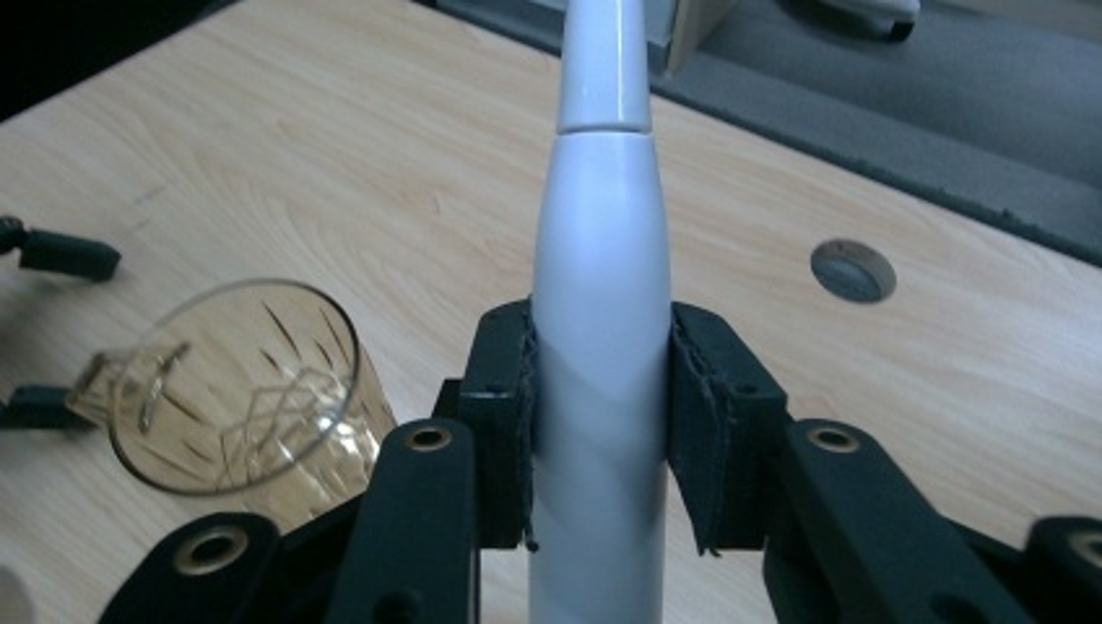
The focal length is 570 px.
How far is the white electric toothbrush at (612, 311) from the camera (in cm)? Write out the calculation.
True size ≈ 2.2 cm
Edges: (533, 311), (669, 312)
Size in the image = sqrt((669 - 533)^2 + (312 - 311)^2) = 136 px
Distance = focal length * true size / size in the image = 570 * 2.2 / 136 = 9.2 cm
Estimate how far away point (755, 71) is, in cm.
140.5
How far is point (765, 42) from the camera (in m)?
1.479
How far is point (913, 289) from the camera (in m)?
0.324
